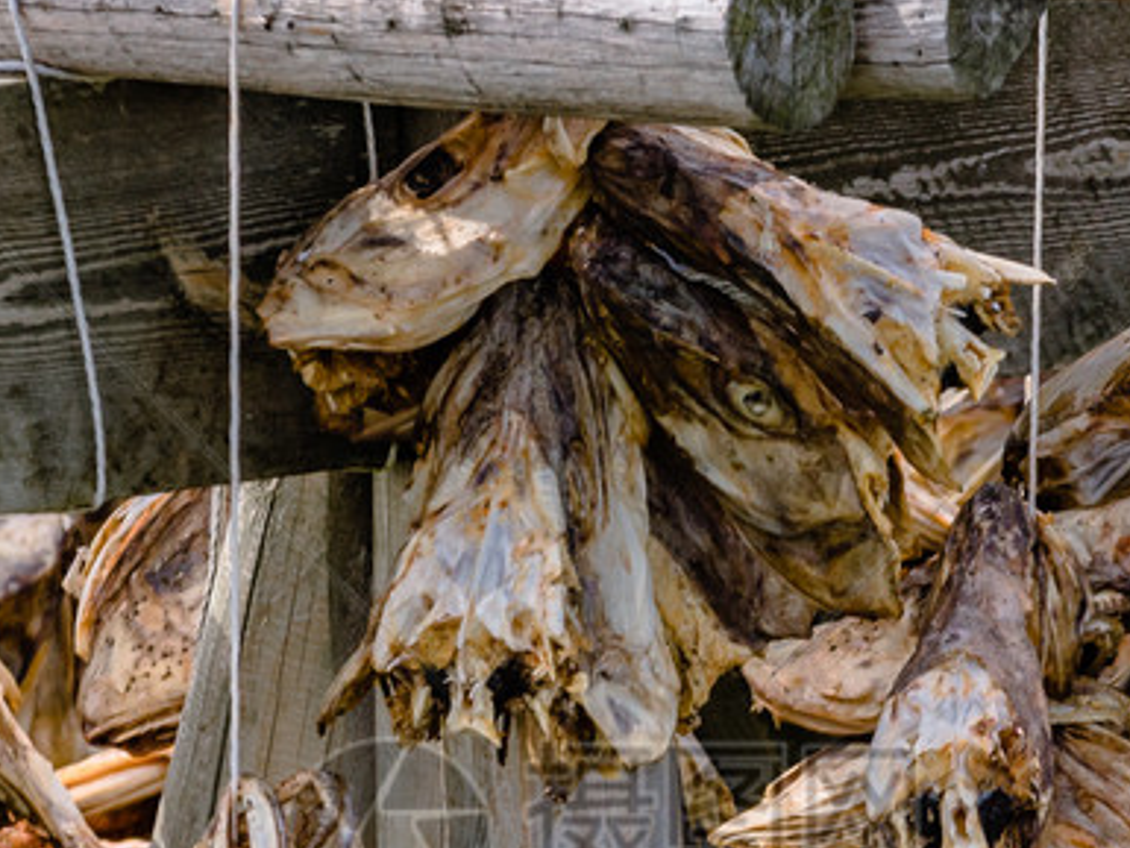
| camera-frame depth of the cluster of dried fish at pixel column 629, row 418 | 271 cm |
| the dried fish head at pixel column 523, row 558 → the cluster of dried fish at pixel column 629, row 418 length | 12 cm |
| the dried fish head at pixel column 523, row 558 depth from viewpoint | 263 cm |
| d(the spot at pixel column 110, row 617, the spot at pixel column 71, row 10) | 67 cm |
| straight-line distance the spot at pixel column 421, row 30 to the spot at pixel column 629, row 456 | 31 cm |
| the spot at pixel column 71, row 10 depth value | 261 cm |
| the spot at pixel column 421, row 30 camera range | 247 cm |
